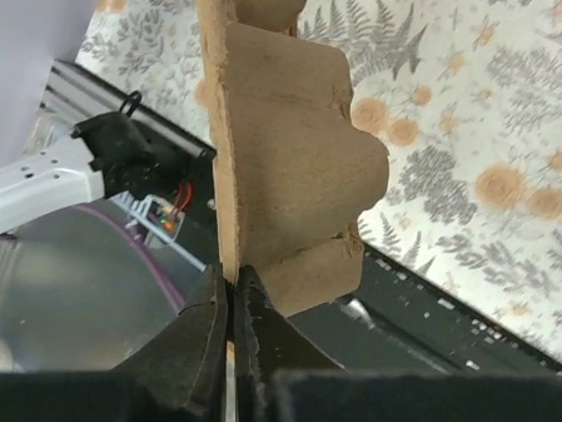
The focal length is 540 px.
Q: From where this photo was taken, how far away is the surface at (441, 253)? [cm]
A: 53.8 centimetres
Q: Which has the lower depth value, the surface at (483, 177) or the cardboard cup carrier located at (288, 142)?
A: the cardboard cup carrier located at (288, 142)
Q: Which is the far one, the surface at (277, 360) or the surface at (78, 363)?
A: the surface at (78, 363)
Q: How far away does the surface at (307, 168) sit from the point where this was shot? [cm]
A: 13.0 centimetres
